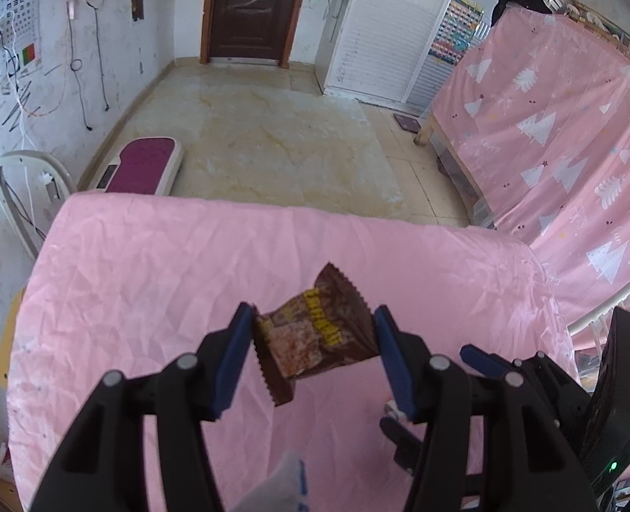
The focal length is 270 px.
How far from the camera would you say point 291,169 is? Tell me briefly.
In camera coordinates, point 291,169 has a depth of 1374 mm.
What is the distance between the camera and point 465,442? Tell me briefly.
Relative to the camera, point 465,442 sits at a depth of 44 mm.
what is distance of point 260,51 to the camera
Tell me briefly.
The camera is separated from point 260,51 by 2004 mm.
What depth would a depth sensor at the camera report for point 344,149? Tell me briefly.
The depth of point 344,149 is 1590 mm.
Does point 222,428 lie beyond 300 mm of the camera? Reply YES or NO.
NO.
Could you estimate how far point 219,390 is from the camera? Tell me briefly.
Point 219,390 appears at a camera distance of 69 mm.
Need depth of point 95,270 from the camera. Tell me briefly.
From the viewpoint of this photo, point 95,270 is 151 mm away.
